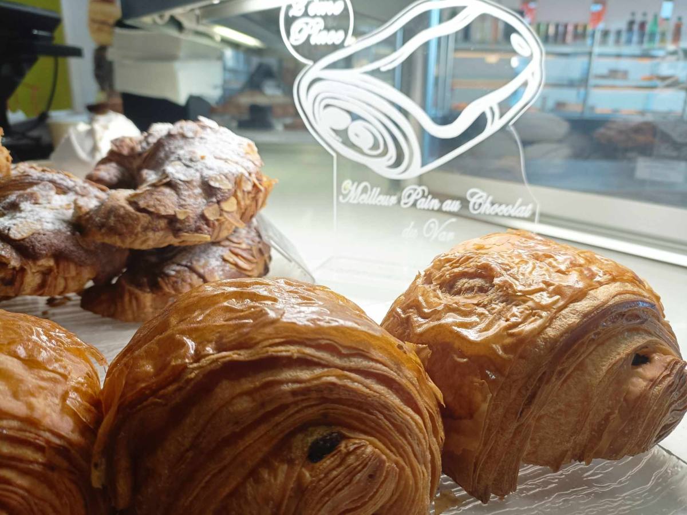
Find the depth of the croissant at pixel (177, 274). Use cm. Leave out the unit.
51.7
